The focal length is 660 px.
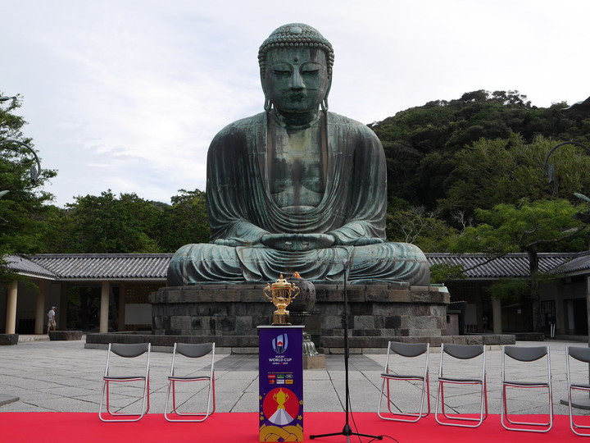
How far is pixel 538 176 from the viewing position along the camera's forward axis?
32.2m

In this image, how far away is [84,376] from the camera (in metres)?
8.12

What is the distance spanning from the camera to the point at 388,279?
1267cm

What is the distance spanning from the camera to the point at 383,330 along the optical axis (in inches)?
477

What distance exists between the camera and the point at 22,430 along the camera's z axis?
4.84m

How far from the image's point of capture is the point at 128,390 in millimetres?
6996

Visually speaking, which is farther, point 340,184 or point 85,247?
point 85,247

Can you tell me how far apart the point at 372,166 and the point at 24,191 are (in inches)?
353

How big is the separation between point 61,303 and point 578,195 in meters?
20.5

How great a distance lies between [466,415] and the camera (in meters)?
5.50

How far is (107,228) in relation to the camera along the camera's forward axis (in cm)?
3123

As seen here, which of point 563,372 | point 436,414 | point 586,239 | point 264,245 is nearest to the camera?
point 436,414

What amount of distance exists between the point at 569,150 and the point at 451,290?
12793 millimetres

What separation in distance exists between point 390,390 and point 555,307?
18.9 meters

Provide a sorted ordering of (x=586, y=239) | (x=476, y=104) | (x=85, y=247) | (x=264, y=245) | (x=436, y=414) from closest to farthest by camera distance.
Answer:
1. (x=436, y=414)
2. (x=264, y=245)
3. (x=586, y=239)
4. (x=85, y=247)
5. (x=476, y=104)

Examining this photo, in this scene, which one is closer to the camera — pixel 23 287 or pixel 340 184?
pixel 340 184

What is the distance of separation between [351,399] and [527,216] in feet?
53.0

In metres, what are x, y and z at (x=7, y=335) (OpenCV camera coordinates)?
(-7.42, 2.93, 16.95)

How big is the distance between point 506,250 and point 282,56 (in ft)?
34.5

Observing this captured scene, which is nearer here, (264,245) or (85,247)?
(264,245)

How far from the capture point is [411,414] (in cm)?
544

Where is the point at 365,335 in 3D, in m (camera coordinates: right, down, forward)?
(1.30, 2.09, 12.02)

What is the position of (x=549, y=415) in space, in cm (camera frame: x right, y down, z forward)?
(203, 155, 525)
